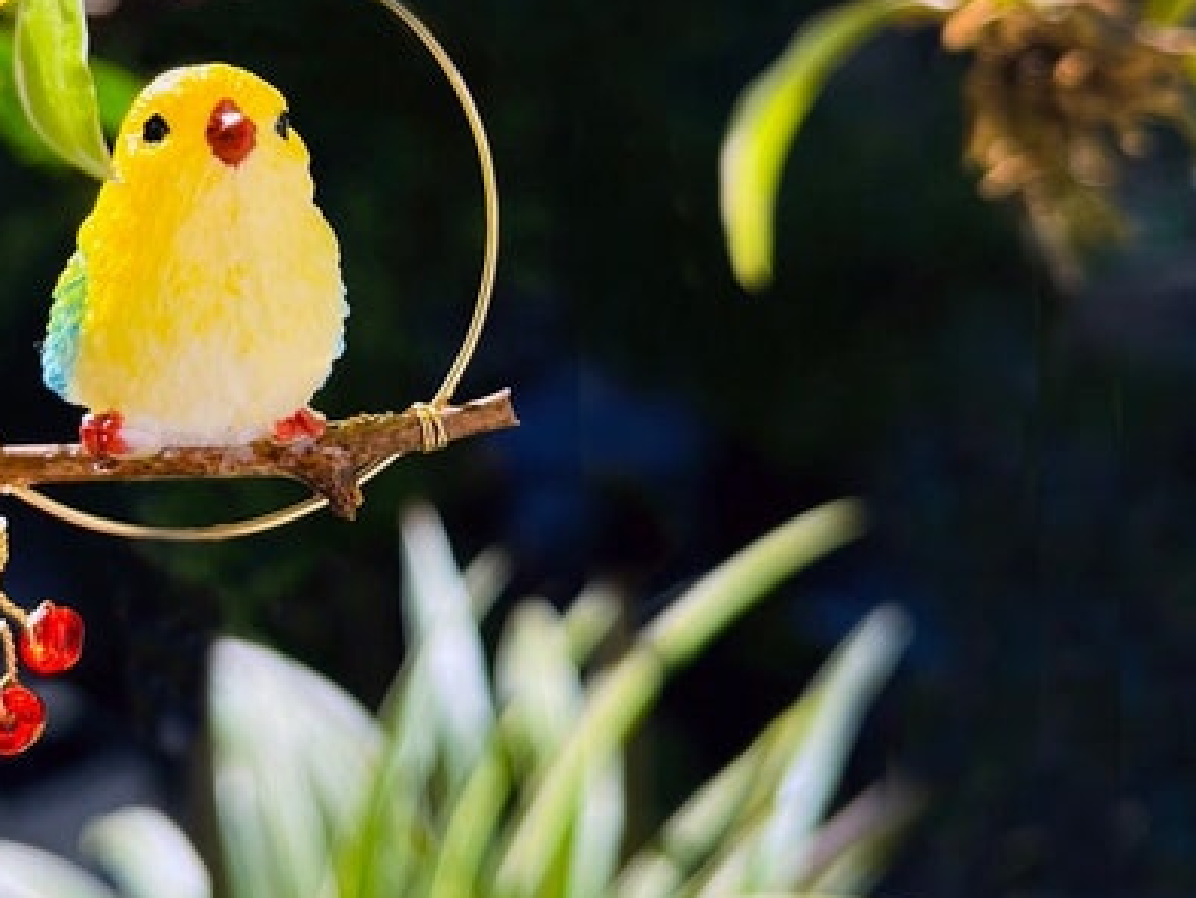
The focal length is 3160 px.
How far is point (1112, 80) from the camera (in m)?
0.544
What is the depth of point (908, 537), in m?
0.757
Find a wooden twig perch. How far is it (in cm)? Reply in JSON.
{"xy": [260, 458], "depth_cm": 39.3}
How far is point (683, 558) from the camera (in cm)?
74.7
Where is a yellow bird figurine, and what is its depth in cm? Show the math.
Pixel: (199, 275)
Endpoints: (171, 442), (232, 65)
Span in the image = sqrt((232 - 171)^2 + (442 - 65)^2) = 382 px
True span: about 4.9 cm
Depth = focal length * true span / span in the image = 3160 * 4.9 / 382 = 40.5 cm
